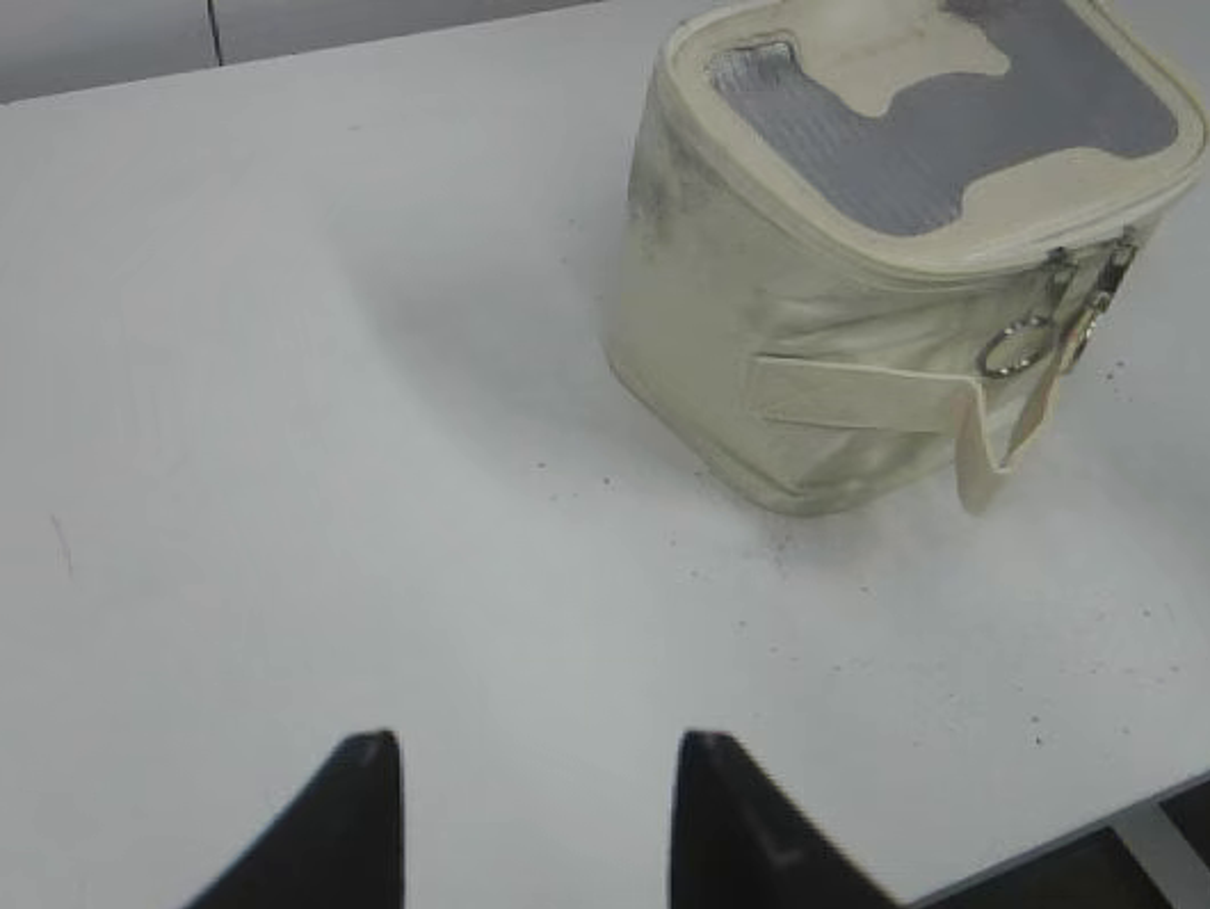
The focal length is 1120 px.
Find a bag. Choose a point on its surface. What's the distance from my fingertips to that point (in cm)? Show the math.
Where the fingertips would meet: at (532, 806), depth ≈ 12.0 cm
Bag: at (893, 199), depth ≈ 36.6 cm
Ahead = object depth - fingertip depth = 36.6 - 12.0 = 24.6 cm
Right of the fingertips ≈ 12.2 cm
Down from the fingertips ≈ -13.3 cm
Distance = √(ahead² + right² + down²) = √(24.6² + 12.2² + (-13.3)²) = 30.5 cm
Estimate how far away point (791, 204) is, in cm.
36.2
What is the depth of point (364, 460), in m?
0.461
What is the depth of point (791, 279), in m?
0.375
